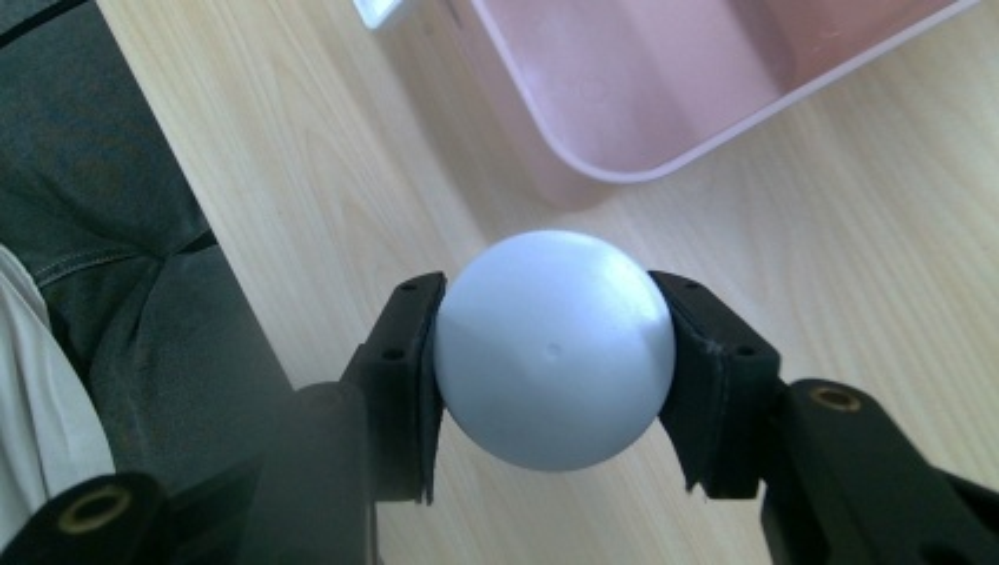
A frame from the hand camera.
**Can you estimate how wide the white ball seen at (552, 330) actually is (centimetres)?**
4.0

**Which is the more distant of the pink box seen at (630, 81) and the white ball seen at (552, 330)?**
pink box

